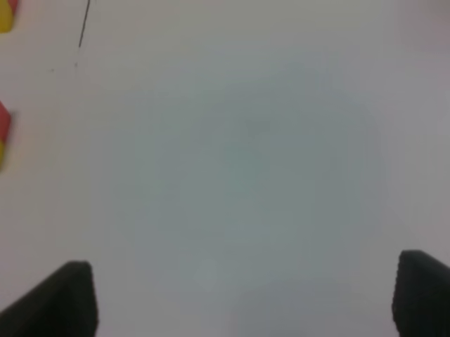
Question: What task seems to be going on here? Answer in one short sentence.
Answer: The gripper seems to be moving over a mostly bare pale surface, but the exact task isn't clear.

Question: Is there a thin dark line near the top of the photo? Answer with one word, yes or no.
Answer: Yes

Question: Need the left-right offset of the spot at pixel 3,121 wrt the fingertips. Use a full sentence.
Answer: The left/right displacement of the spot at pixel 3,121 relative to the tool tip is 23 cm to the left.

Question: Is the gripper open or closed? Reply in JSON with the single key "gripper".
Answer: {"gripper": "open"}

